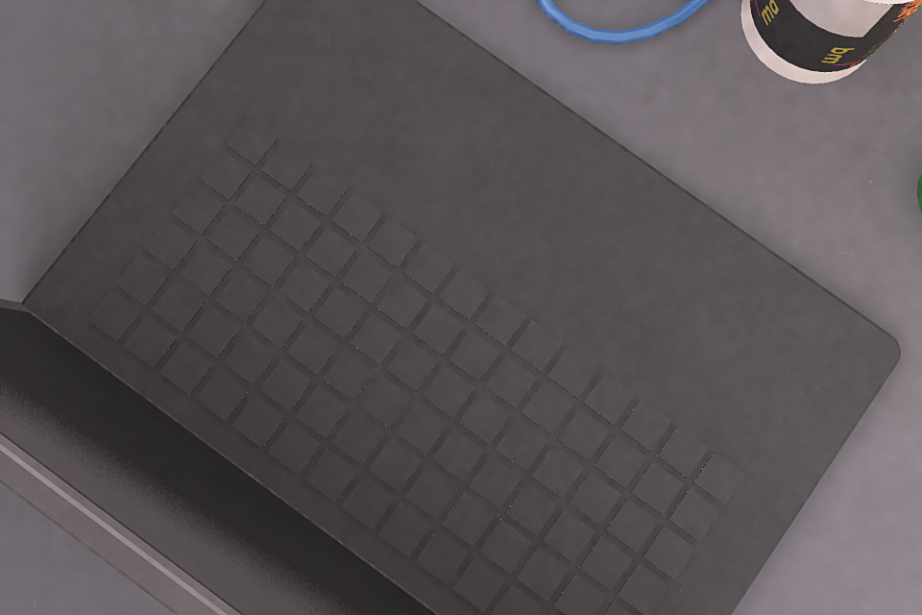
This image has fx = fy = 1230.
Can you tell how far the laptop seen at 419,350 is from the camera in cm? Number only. 52.3
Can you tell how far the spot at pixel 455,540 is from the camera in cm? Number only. 51.2
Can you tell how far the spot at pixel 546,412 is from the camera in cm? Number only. 52.1
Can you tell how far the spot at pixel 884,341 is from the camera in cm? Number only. 53.3
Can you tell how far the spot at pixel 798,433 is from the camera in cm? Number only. 52.5
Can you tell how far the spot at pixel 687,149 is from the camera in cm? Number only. 55.6
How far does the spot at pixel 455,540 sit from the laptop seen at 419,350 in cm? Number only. 8.1
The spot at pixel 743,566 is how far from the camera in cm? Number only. 51.5
